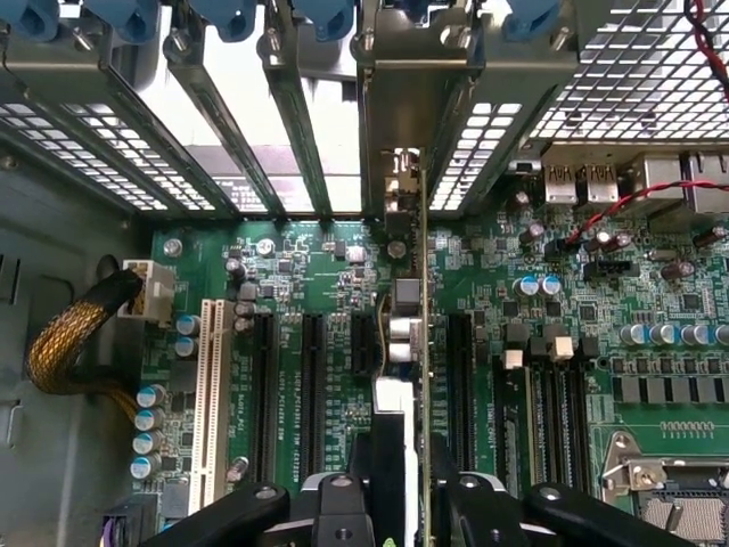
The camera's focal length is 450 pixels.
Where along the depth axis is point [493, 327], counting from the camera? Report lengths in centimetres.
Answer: 19.4
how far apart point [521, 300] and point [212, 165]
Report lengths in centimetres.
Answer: 13.7
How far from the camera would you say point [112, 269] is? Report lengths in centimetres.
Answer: 18.4
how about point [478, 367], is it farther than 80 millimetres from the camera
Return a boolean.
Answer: True
